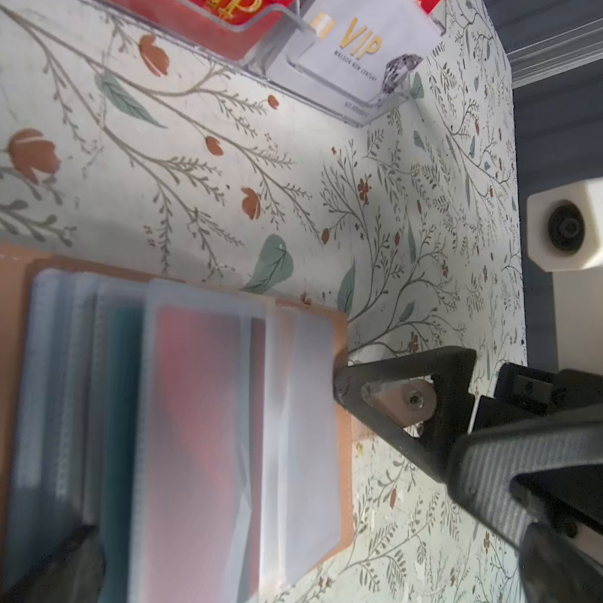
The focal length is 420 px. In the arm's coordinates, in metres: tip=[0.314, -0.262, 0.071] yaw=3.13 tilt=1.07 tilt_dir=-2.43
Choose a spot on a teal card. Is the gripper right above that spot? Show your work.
Teal card: pixel (122, 452)
Where the gripper would land: (199, 521)
Gap right in the picture ≈ -0.022 m
Gap up in the picture ≈ 0.020 m
Picture right, in the arm's axes = (cos(yaw), sin(yaw)) = (cos(3.13), sin(3.13)) = (-1.000, 0.012)
Picture up, in the arm's axes = (-sin(yaw), cos(yaw)) = (-0.012, -1.000)
Move = gap right · picture right + gap up · picture up = -0.022 · (-1.000, 0.012) + 0.020 · (-0.012, -1.000) = (0.022, -0.020) m
Target = tip + move = (0.314, -0.262) + (0.022, -0.020) = (0.336, -0.282) m
Length of the move = √(0.022² + (-0.020)²) = 0.030 m
Lined up (within 0.02 m)? 0.030 ≥ 0.02, so no
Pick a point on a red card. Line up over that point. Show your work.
Red card: pixel (195, 439)
Where the gripper would land: (199, 521)
Gap right in the picture ≈ -0.002 m
Gap up in the picture ≈ 0.021 m
Picture right, in the arm's axes = (cos(yaw), sin(yaw)) = (cos(3.13), sin(3.13)) = (-1.000, 0.012)
Picture up, in the arm's axes = (-sin(yaw), cos(yaw)) = (-0.012, -1.000)
Move = gap right · picture right + gap up · picture up = -0.002 · (-1.000, 0.012) + 0.021 · (-0.012, -1.000) = (0.002, -0.021) m
Target = tip + move = (0.314, -0.262) + (0.002, -0.021) = (0.316, -0.283) m
Length of the move = √(0.002² + (-0.021)²) = 0.021 m
Lined up before the move (within 0.02 m)? 0.021 ≥ 0.02, so no
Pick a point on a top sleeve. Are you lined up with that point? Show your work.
Top sleeve: pixel (299, 439)
Where the gripper would land: (199, 521)
Gap right in the picture ≈ 0.057 m
Gap up in the picture ≈ 0.014 m
Picture right, in the arm's axes = (cos(yaw), sin(yaw)) = (cos(3.13), sin(3.13)) = (-1.000, 0.012)
Picture up, in the arm's axes = (-sin(yaw), cos(yaw)) = (-0.012, -1.000)
Move = gap right · picture right + gap up · picture up = 0.057 · (-1.000, 0.012) + 0.014 · (-0.012, -1.000) = (-0.057, -0.013) m
Target = tip + move = (0.314, -0.262) + (-0.057, -0.013) = (0.257, -0.275) m
Length of the move = √((-0.057)² + (-0.013)²) = 0.058 m
Lined up (within 0.02 m)? 0.058 ≥ 0.02, so no
